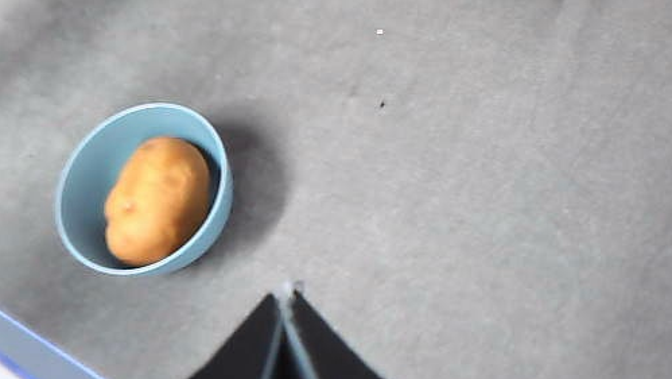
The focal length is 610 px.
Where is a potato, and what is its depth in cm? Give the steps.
Position in the image: (156, 205)
Endpoints: (126, 261), (190, 144)
Size in pixels = √((190 − 126)² + (261 − 144)²) = 133 px
True size ≈ 8.7 cm
Distance from the camera = focal length × true size / size in pixels = 610 × 8.7 / 133 = 39.9 cm
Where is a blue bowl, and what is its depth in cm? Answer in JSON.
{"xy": [93, 167], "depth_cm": 42.4}
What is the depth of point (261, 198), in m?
0.427
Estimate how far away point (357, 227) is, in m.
0.400
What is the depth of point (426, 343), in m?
0.361
